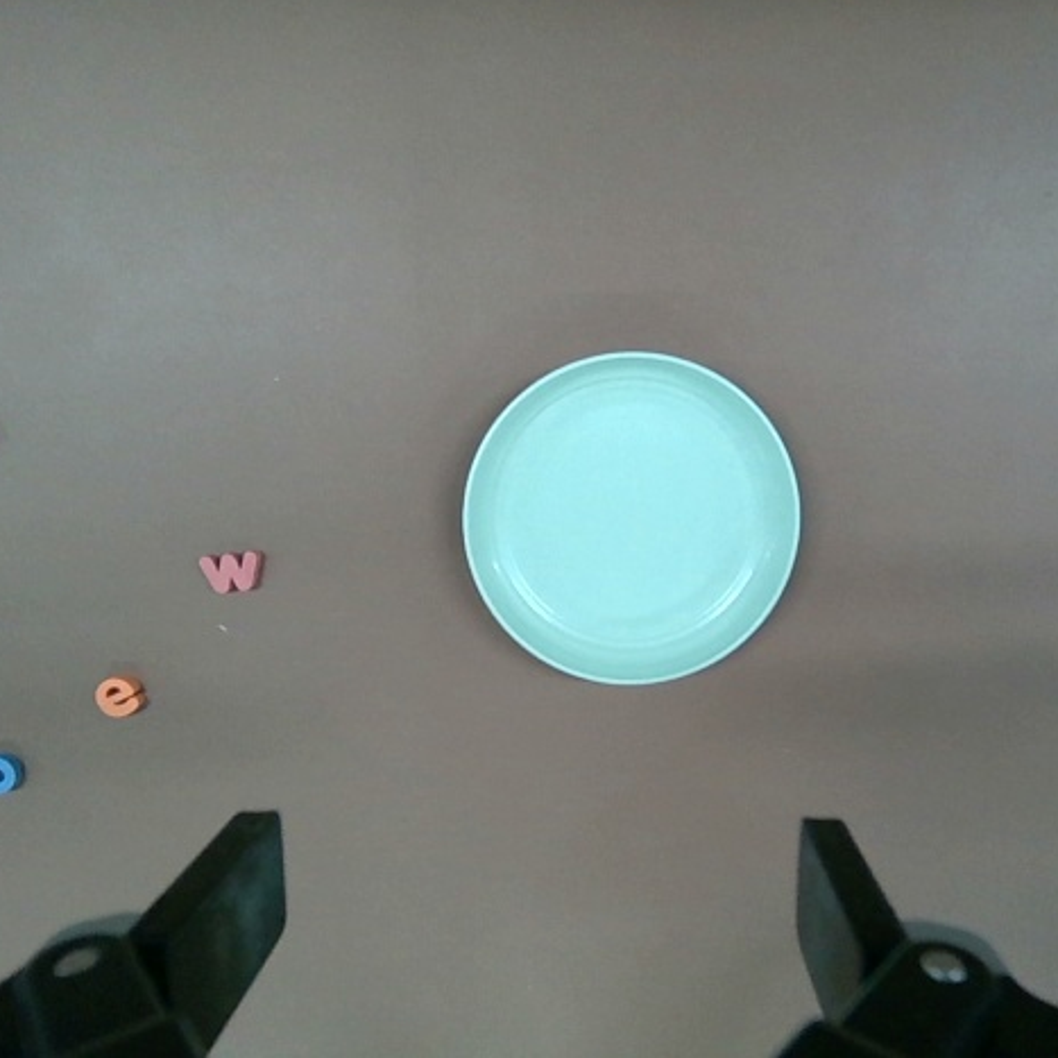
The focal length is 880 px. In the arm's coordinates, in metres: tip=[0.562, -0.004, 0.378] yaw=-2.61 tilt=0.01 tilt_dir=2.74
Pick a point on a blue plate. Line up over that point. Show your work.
Blue plate: pixel (633, 504)
Spot straight below the gripper: (578, 539)
Gap right in the picture: about 0.033 m
Gap up in the picture: about 0.021 m
Picture right, in the arm's axes = (cos(yaw), sin(yaw)) = (cos(-2.61), sin(-2.61)) = (-0.862, -0.507)
Picture up, in the arm's axes = (-sin(yaw), cos(yaw)) = (0.507, -0.862)
Move = gap right * picture right + gap up * picture up = 0.033 * (-0.862, -0.507) + 0.021 * (0.507, -0.862) = (-0.018, -0.035) m
Target = tip + move = (0.562, -0.004) + (-0.018, -0.035) = (0.544, -0.039) m
Length of the move = sqrt((-0.018)^2 + (-0.035)^2) = 0.039 m
Lined up before the move (within 0.02 m)? 0.039 >= 0.02, so no
